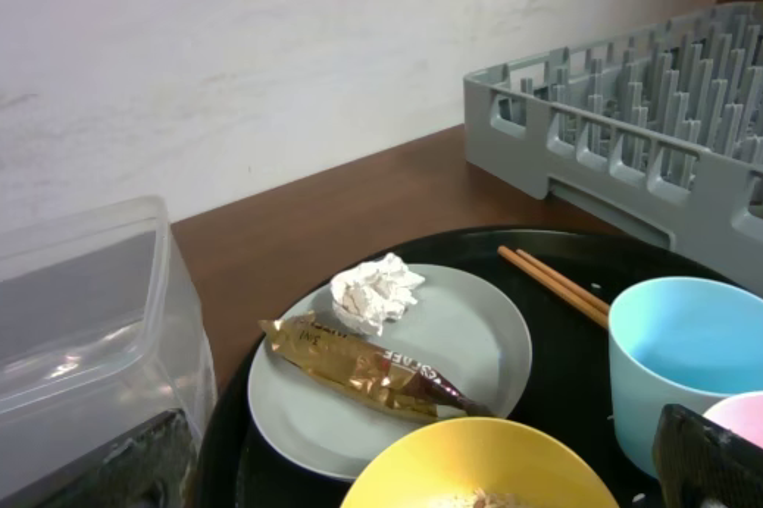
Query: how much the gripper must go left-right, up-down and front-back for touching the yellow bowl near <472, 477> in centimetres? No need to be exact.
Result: right 2, down 13 and forward 10
